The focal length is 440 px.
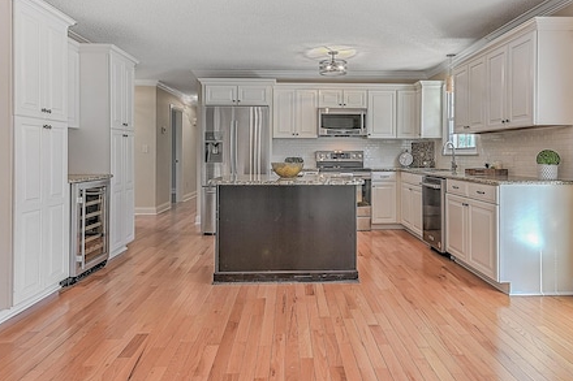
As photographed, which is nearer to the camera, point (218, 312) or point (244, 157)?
point (218, 312)

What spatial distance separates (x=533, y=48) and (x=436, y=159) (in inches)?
121

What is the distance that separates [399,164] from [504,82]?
125 inches

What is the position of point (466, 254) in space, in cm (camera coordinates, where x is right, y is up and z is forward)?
(164, -57, 398)

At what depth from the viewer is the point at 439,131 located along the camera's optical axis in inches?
240

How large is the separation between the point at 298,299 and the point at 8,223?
1997 millimetres

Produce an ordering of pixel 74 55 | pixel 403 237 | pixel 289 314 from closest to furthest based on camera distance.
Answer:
pixel 289 314, pixel 74 55, pixel 403 237

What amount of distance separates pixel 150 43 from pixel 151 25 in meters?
0.78

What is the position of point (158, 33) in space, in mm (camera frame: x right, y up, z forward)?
(-1337, 1654, 4615)

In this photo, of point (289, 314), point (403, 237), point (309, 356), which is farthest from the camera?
point (403, 237)

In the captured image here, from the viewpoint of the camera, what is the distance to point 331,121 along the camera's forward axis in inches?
252

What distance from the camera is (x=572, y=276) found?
3.37 meters

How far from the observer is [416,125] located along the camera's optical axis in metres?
6.37

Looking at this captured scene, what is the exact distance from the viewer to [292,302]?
3320 mm

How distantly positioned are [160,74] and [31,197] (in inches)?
173

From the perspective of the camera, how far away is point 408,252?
486 cm

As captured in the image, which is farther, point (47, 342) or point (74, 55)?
point (74, 55)

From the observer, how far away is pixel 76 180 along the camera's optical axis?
386cm

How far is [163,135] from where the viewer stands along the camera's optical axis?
27.4 feet

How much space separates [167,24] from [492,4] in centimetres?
299

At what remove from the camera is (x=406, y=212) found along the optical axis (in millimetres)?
5925

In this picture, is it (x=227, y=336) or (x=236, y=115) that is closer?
(x=227, y=336)

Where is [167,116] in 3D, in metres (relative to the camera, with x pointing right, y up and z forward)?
(-2.30, 1.45, 8.67)
